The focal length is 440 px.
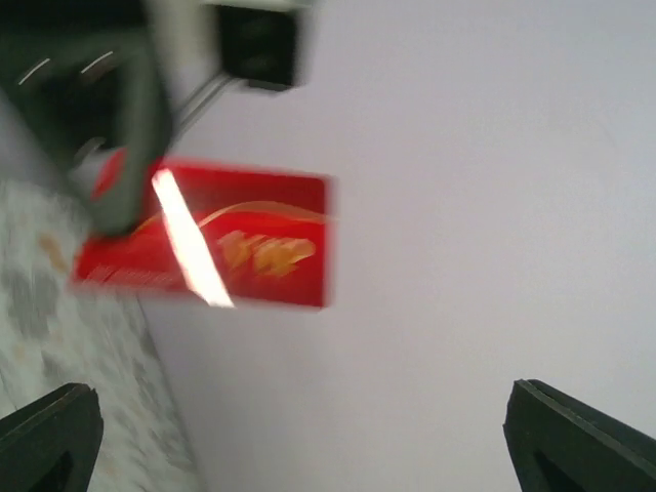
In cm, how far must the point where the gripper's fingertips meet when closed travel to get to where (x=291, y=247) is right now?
6.4

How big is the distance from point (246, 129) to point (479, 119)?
36.8 cm

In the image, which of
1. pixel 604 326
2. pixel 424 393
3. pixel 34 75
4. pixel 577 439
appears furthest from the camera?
pixel 424 393

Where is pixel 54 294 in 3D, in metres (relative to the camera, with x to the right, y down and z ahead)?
(-0.398, 0.071, 0.610)

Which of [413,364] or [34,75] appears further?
[413,364]

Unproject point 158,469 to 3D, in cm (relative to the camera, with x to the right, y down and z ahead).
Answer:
(-23.0, 30.4, 57.5)

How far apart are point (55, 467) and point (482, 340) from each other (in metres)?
0.480

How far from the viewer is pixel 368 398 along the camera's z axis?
21.08 inches

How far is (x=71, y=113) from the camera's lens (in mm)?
160

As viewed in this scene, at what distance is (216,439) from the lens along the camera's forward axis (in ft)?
2.013

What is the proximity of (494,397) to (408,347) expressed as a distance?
10.5 cm

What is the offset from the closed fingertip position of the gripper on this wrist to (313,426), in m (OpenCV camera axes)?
(-0.015, 0.195, 0.462)

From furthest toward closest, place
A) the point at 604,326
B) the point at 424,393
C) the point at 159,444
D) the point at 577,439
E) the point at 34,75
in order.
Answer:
the point at 159,444 > the point at 424,393 > the point at 604,326 > the point at 34,75 > the point at 577,439

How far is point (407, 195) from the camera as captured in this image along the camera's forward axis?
0.580m

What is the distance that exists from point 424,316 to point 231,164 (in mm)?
404

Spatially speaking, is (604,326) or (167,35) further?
(604,326)

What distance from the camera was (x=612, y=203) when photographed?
1.580 ft

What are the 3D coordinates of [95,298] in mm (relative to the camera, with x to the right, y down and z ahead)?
(-371, 84, 675)

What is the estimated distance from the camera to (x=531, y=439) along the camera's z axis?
0.091 metres

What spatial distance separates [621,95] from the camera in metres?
0.505

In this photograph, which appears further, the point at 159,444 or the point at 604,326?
the point at 159,444

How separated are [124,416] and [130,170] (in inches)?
21.70

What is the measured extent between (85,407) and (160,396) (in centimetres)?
64.1

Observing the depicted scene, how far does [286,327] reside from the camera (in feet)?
1.993

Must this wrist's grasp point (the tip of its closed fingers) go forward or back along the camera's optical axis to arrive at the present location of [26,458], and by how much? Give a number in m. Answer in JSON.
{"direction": "back", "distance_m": 0.026}

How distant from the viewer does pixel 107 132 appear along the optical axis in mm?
171

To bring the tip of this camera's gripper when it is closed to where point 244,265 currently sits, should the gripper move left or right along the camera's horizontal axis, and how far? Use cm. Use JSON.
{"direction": "left", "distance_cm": 2.3}
